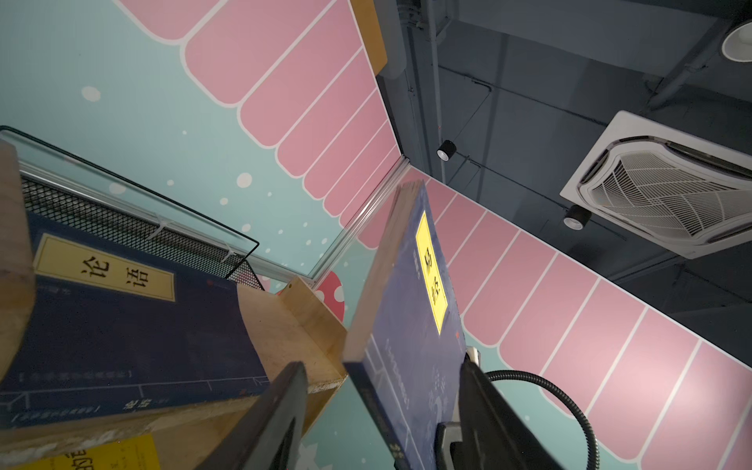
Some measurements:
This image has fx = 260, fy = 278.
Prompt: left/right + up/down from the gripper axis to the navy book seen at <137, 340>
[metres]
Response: 0.172 left, then 0.064 down

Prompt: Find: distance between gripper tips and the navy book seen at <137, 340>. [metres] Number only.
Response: 0.198

